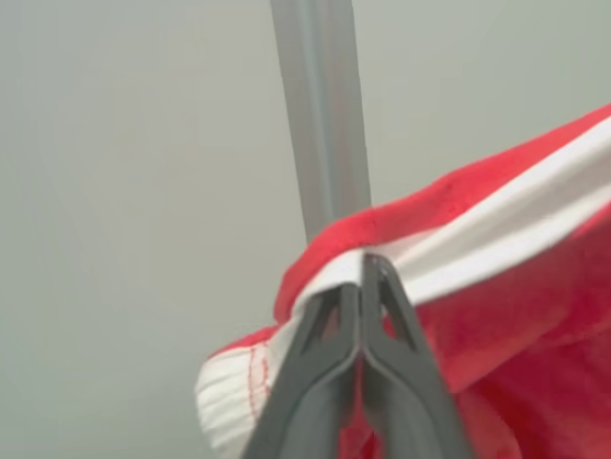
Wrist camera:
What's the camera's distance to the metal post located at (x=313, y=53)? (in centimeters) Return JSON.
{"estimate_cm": 40.4}

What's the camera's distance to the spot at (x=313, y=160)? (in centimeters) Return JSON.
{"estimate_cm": 43.4}

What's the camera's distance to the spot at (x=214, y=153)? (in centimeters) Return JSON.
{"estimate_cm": 39.5}

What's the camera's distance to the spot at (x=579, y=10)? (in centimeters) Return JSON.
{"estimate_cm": 50.1}

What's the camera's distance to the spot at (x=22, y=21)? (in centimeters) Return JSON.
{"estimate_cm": 31.7}

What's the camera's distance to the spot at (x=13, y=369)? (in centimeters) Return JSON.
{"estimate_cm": 37.6}

